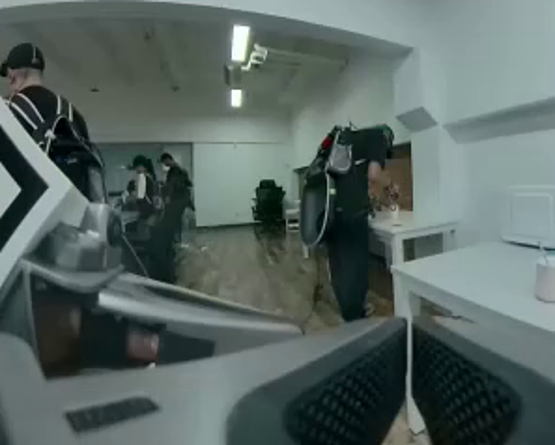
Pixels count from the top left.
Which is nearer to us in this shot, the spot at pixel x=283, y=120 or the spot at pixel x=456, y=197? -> Should be the spot at pixel x=456, y=197.
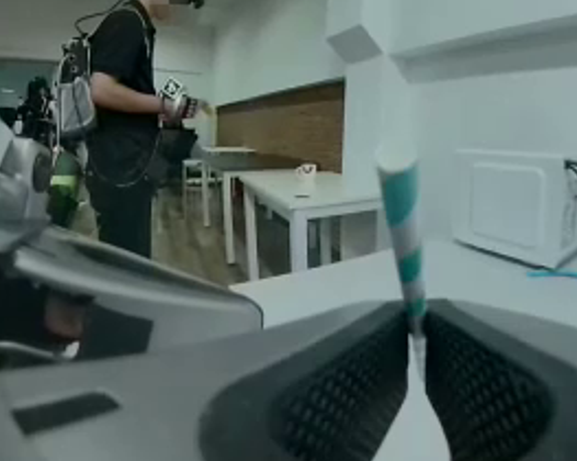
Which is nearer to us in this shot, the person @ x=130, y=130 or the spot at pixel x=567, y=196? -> Should be the spot at pixel x=567, y=196.
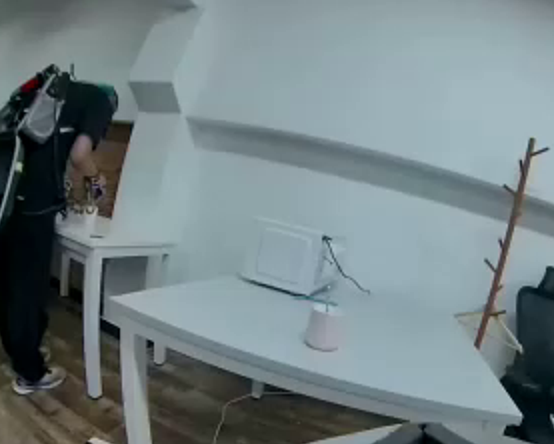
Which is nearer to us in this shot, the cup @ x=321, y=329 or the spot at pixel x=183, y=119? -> Should be the cup @ x=321, y=329.
